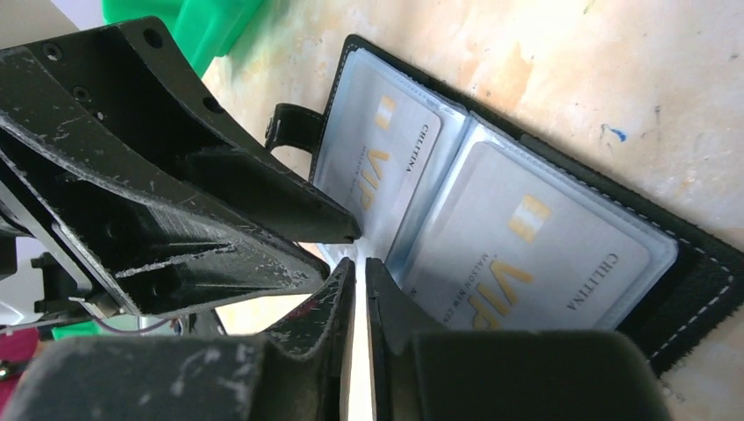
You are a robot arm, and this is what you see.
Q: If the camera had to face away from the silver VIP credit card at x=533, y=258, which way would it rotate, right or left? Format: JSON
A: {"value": "left"}
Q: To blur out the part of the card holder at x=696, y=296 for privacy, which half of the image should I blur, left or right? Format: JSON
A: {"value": "right"}
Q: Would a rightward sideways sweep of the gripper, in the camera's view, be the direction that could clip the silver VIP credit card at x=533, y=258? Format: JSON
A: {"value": "yes"}
